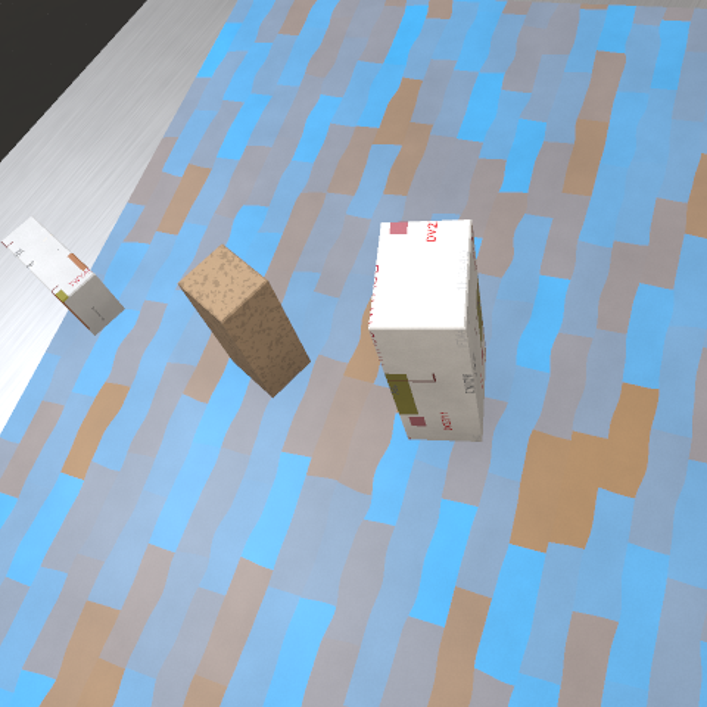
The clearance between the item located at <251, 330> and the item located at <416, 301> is 5.7 cm.
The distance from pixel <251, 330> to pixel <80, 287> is 12.5 cm.
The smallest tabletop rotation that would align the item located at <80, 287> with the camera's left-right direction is 45 deg.
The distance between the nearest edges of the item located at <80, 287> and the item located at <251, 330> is 8.4 cm.
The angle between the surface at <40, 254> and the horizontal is 0 deg.
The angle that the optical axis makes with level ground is 59 deg.
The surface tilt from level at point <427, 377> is 90 deg.
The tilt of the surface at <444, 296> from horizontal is 0 deg.
